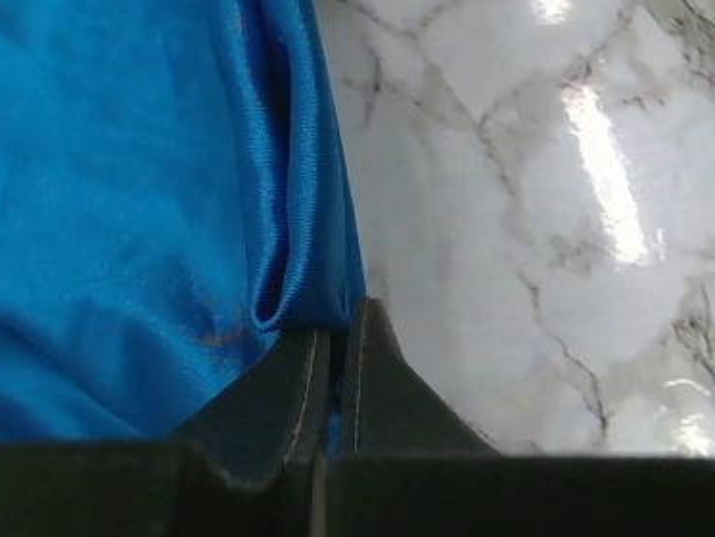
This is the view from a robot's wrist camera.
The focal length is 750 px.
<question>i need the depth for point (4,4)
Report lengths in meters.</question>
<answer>about 0.241 metres</answer>
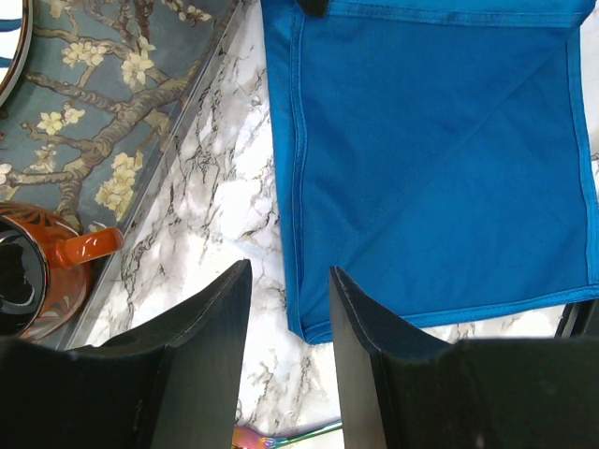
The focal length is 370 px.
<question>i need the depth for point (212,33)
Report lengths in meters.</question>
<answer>about 0.252 metres</answer>
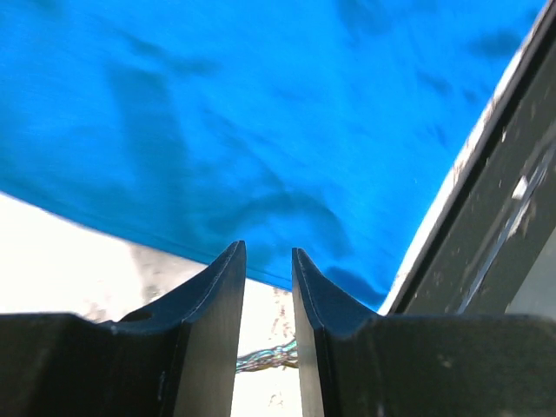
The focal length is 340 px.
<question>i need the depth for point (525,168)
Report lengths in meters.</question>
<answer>about 0.275 metres</answer>
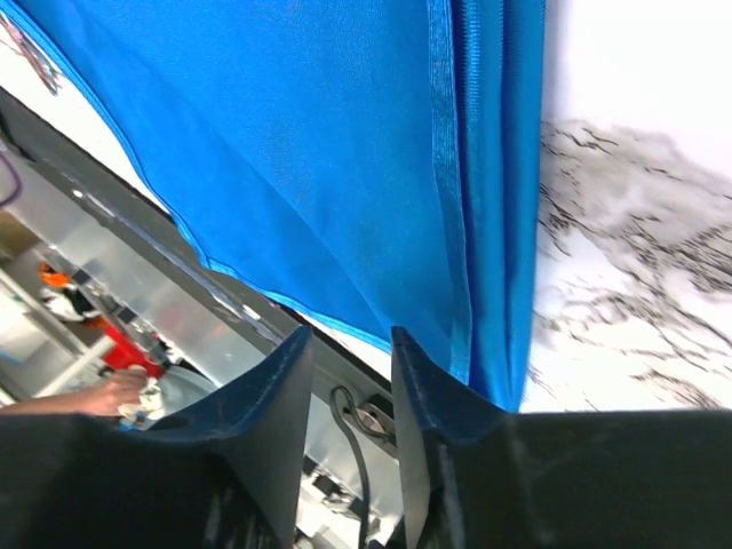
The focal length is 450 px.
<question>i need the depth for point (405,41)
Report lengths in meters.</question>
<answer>about 0.104 metres</answer>
